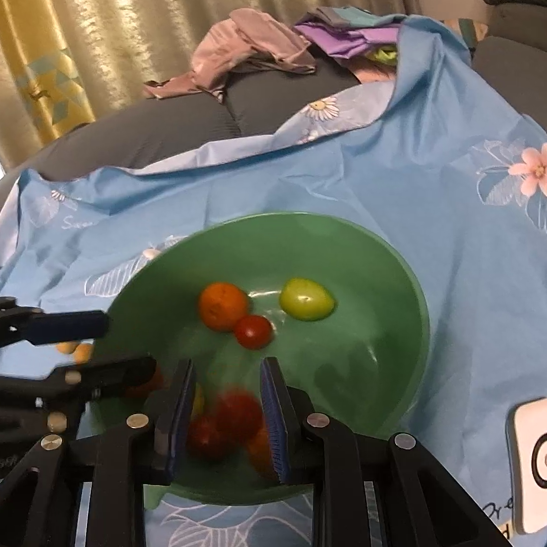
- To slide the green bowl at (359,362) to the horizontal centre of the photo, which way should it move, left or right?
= left
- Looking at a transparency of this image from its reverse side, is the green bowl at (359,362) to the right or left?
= left
